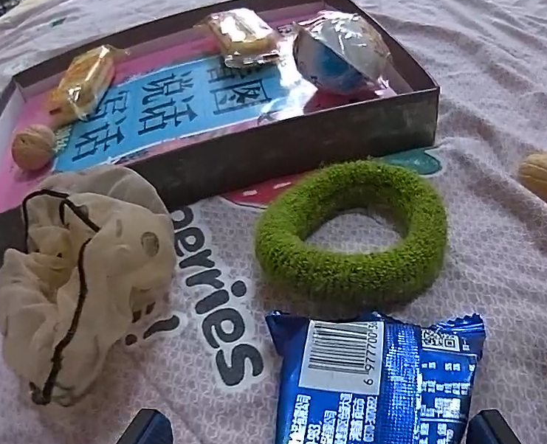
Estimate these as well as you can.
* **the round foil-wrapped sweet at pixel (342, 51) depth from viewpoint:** 242 mm
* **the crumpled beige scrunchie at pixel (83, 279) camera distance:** 137 mm
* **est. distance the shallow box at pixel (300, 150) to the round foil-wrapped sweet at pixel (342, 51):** 66 mm
